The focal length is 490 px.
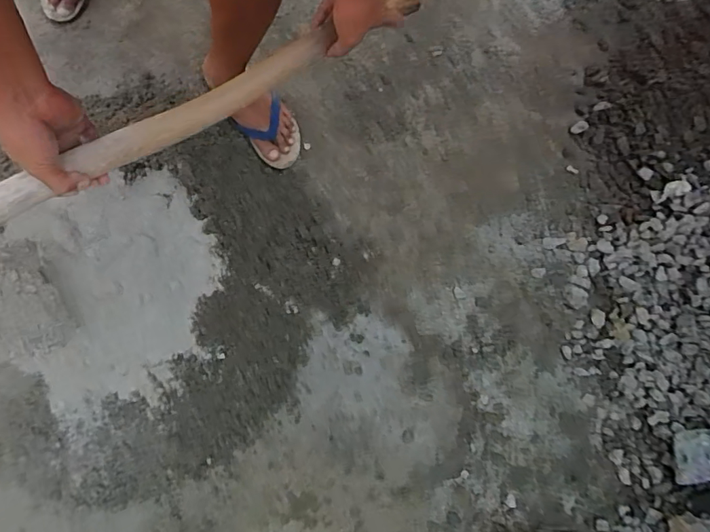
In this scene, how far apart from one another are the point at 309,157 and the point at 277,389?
17.38 inches

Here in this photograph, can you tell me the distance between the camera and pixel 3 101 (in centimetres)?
38.2

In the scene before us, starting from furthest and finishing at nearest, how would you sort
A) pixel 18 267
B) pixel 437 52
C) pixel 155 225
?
pixel 437 52 → pixel 155 225 → pixel 18 267

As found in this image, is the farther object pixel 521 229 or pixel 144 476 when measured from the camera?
pixel 521 229

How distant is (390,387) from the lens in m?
0.93

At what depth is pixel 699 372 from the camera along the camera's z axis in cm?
95.9

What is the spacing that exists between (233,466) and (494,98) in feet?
2.85

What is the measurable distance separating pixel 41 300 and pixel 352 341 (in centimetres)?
52.0

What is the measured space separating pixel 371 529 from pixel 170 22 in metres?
1.06

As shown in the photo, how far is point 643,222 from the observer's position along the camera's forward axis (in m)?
0.99

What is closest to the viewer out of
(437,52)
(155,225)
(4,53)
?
(4,53)

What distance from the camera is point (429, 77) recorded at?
1013 millimetres

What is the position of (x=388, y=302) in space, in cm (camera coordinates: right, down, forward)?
(5.9, 6.5, 95.2)

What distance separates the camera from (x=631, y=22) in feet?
3.49

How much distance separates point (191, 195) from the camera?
2.662 ft

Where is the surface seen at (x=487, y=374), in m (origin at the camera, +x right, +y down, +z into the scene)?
(0.237, 0.196, 0.962)

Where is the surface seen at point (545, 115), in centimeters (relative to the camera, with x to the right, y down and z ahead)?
(38.8, -31.3, 104.1)

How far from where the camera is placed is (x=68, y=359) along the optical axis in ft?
2.49

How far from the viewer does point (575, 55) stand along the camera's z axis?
1.08 meters

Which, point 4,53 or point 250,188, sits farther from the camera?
point 250,188

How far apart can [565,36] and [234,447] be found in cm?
109.0

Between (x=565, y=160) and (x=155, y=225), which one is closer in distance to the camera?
(x=155, y=225)

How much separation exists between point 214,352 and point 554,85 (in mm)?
876
